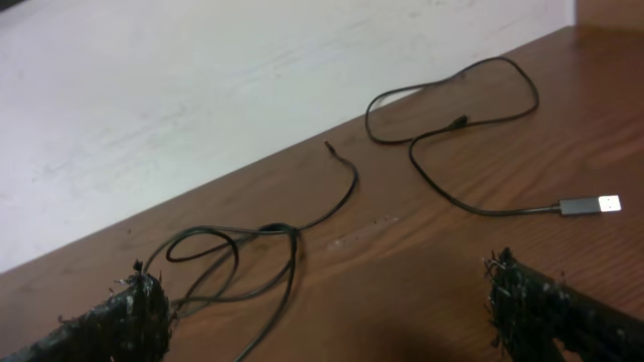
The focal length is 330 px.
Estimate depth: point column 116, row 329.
7.5 cm
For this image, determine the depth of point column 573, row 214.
27.7 cm
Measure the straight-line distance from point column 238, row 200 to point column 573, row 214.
42.7 cm
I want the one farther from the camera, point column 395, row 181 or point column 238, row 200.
Point column 238, row 200
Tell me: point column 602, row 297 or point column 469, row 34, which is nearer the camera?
Point column 602, row 297
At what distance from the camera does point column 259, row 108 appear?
58.2 cm
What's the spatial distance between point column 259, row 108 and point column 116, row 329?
53.6 cm
